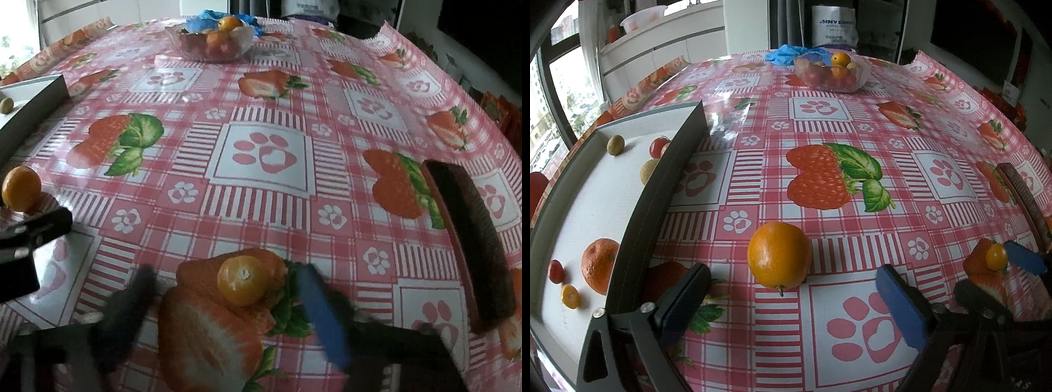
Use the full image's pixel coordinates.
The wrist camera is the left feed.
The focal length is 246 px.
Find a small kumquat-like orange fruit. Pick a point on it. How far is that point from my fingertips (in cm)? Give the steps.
Where the fingertips would meet: at (229, 273), depth ~ 12.9 cm
Small kumquat-like orange fruit: at (242, 280), depth ~ 9.5 cm
Ahead = object depth - fingertip depth = 9.5 - 12.9 = -3.4 cm
Right of the fingertips ~ 0.5 cm
Down from the fingertips ~ -0.7 cm
Distance = sqrt(ahead**2 + right**2 + down**2) = sqrt((-3.4)**2 + 0.5**2 + (-0.7)**2) = 3.5 cm
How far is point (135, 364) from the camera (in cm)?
8.4
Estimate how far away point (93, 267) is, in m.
0.112
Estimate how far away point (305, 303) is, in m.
0.095
